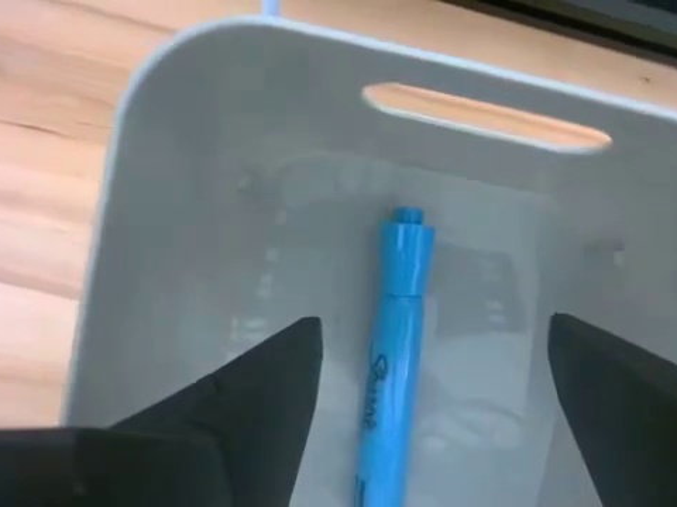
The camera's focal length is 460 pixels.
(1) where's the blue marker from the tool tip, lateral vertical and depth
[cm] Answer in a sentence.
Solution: The move that takes the tool tip to the blue marker, in its own frame, is 1.0 centimeters to the left, 2.0 centimeters down and 3.2 centimeters forward.
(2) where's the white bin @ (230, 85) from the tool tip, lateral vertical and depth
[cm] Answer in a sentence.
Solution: The move that takes the tool tip to the white bin, in its own frame, is 4.3 centimeters to the left, 5.6 centimeters up and 0.1 centimeters forward.
